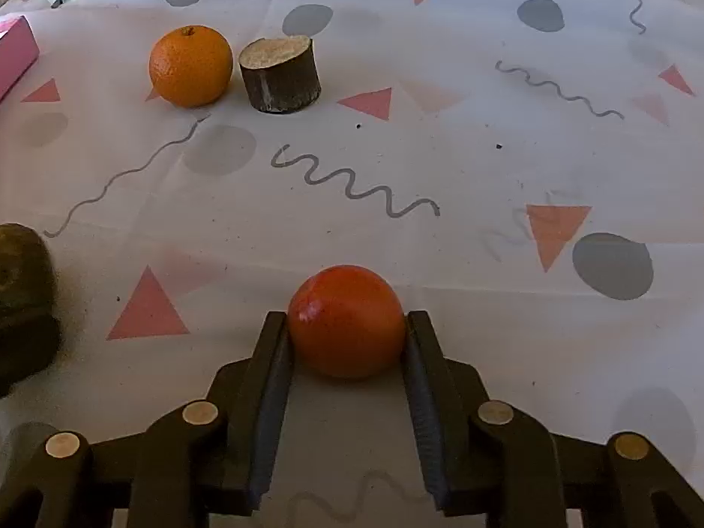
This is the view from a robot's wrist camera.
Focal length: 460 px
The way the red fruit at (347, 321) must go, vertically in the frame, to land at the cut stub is up.
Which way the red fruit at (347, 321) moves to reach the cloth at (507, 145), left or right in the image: right.
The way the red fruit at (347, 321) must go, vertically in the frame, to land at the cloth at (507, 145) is up.
